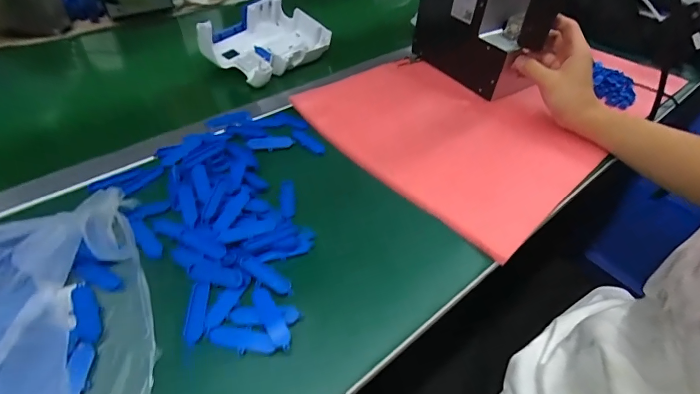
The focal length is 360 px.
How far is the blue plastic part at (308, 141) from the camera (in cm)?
46.0
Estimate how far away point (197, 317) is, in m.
0.293
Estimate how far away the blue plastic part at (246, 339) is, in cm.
28.3
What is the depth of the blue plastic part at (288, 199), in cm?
38.7
